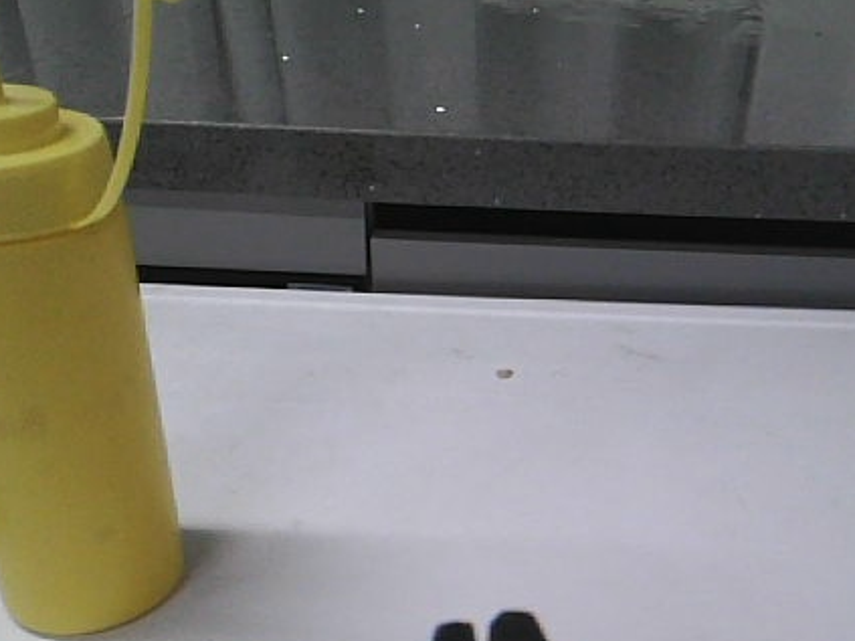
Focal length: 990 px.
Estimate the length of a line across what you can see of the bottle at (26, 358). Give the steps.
True size ≈ 17.3 cm
Endpoints: (24, 625), (30, 85)
Apparent size = √((30 − 24)² + (625 − 85)²) = 540 px
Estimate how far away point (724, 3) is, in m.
0.877
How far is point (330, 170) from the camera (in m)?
0.538
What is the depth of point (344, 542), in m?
0.386
